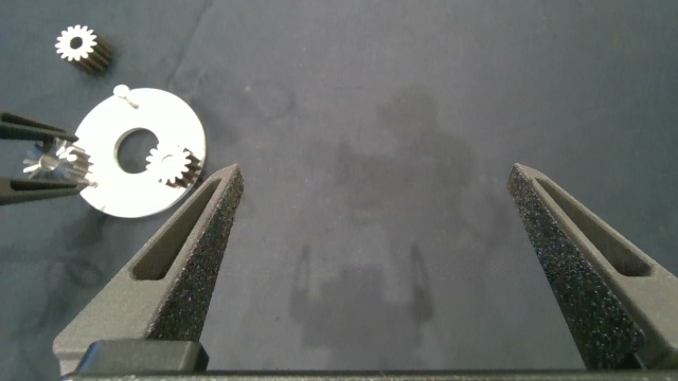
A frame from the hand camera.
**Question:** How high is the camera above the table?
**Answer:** about 13.2 inches

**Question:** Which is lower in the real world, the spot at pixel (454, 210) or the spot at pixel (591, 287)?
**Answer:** the spot at pixel (454, 210)

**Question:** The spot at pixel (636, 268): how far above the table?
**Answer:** about 9.9 inches

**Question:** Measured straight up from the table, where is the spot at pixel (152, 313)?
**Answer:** about 10.4 inches

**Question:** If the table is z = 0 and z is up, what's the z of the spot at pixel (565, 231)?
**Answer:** about 9.5 inches

